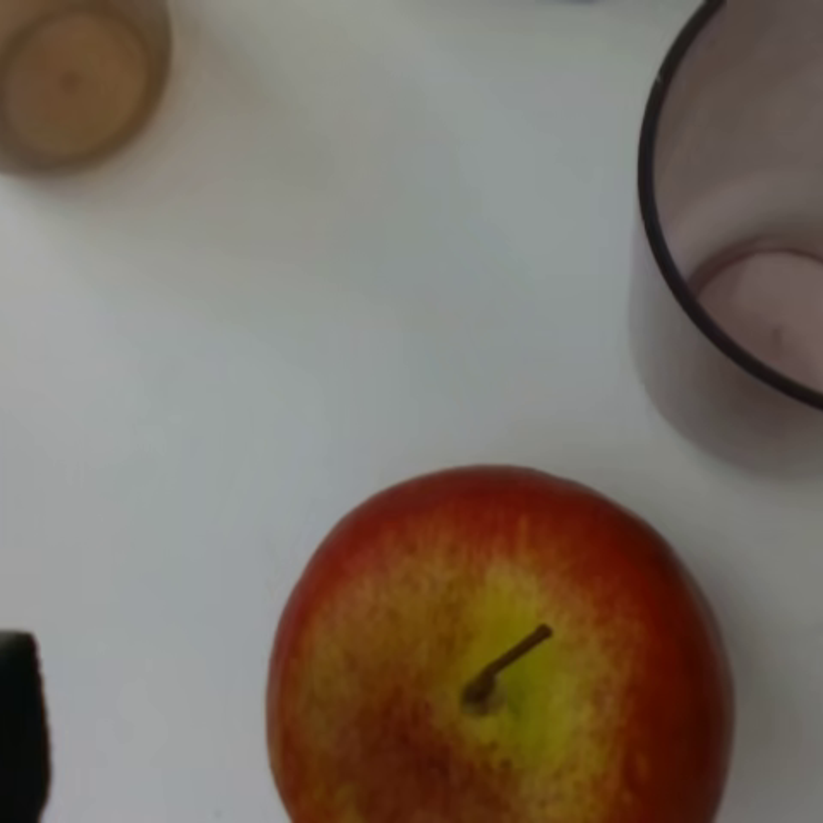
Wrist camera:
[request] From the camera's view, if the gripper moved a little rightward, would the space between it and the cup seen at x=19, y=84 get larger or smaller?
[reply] larger
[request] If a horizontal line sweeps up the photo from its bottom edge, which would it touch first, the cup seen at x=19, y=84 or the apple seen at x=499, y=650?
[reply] the apple
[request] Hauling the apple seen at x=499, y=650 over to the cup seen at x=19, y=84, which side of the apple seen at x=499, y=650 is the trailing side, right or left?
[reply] right
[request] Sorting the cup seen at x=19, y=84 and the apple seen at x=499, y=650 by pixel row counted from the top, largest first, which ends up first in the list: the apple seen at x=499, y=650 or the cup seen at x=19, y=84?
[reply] the apple
